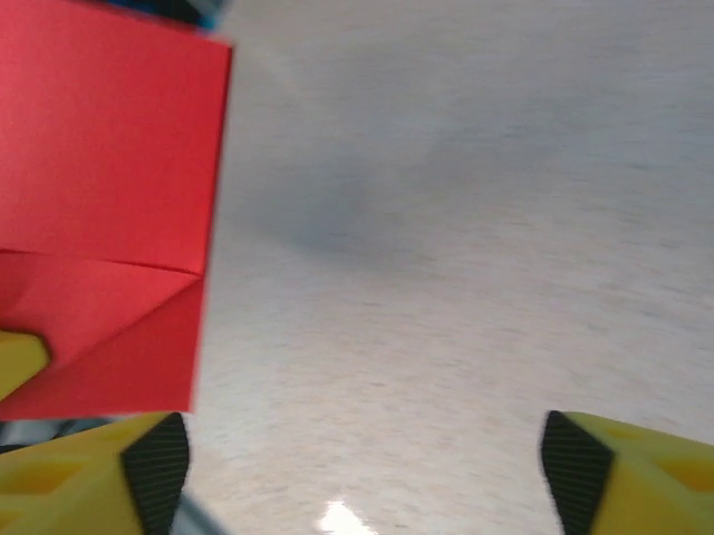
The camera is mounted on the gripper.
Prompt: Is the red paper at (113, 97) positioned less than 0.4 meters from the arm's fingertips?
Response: Yep

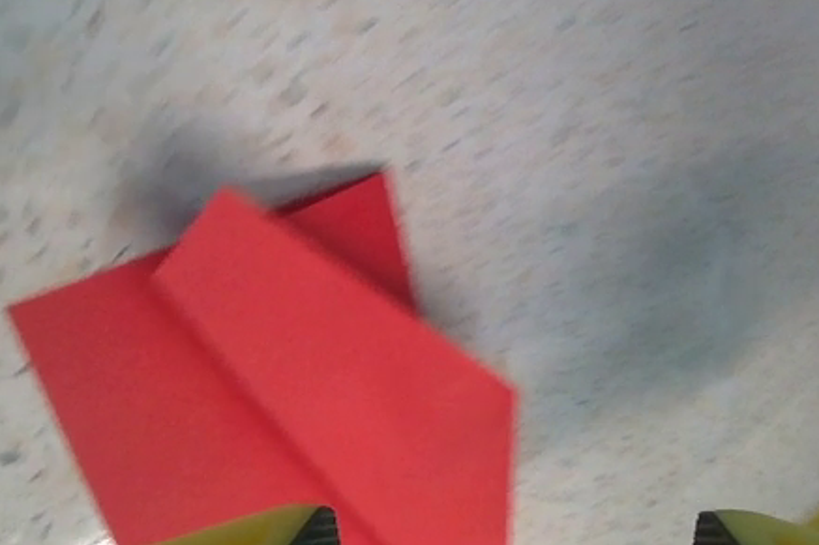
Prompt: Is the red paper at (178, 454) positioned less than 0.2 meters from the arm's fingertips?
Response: Yep

